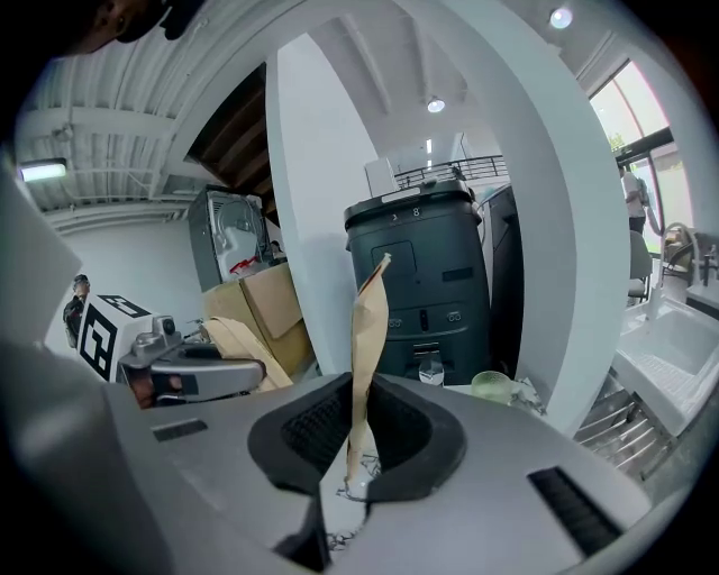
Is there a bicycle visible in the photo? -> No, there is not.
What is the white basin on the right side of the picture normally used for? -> It is a sink, normally used for washing items with water.
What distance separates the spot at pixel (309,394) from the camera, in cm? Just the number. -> 7.6
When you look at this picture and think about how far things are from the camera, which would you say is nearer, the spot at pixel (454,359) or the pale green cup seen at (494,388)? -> pale green cup seen at (494,388)
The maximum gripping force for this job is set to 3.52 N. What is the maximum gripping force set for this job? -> The maximum gripping force is set to 3.52 N.
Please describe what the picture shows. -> A fisheye view shows a grey gripper holding a thin tan piece of material in a white-walled indoor space, with a large dark container ahead, a sink on the right, and another gripper bearing a black-and-white marker on the left.
